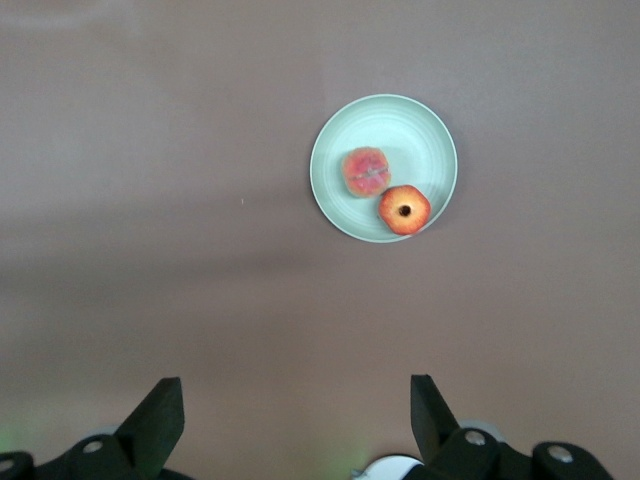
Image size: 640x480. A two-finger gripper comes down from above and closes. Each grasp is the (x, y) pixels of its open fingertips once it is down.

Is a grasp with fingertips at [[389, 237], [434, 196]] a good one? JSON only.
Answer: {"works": true}

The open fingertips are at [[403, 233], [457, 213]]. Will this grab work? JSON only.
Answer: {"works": false, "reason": "finger_hits_object"}

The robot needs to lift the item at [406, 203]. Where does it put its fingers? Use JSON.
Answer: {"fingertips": [[379, 226], [429, 191]]}

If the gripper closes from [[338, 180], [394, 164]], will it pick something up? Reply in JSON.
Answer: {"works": true}

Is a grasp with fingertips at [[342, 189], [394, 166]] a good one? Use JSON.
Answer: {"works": true}

